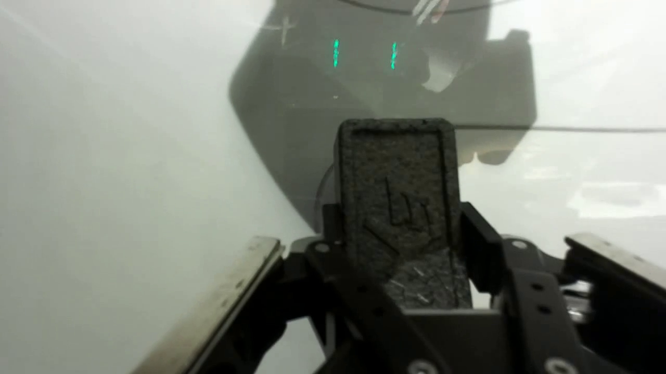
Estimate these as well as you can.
Is pixel (587,251) in front of pixel (508,308), as seen from the camera? Answer in JSON. -> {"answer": false}
Is pixel (419,333) in front of pixel (351,143), as seen from the camera? Answer in JSON. -> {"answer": true}
Is pixel (534,306) in front of pixel (446,148), as seen from the camera? Answer in JSON. -> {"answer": true}
Please report the distance between the lens and pixel (566,82). I need it in meters. Answer in JSON. -> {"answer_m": 0.240}
Straight-line distance, pixel (351,143) to pixel (534,306)? I need it in meters. Answer in JSON. -> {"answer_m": 0.091}
